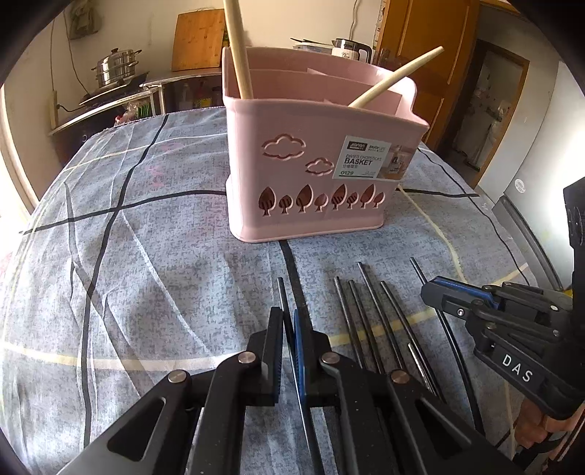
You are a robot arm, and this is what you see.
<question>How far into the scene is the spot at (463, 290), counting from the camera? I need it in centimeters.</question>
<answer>12.0 centimeters</answer>
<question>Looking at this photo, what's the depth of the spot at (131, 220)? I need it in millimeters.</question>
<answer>172 millimeters</answer>
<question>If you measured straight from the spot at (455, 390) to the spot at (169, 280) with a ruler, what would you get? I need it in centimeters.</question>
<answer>22.9 centimeters</answer>
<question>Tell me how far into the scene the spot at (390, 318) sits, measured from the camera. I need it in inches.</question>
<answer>5.8 inches</answer>
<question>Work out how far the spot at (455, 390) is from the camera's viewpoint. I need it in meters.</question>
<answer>0.113 meters</answer>
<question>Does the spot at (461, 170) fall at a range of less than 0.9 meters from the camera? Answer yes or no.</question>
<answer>no</answer>
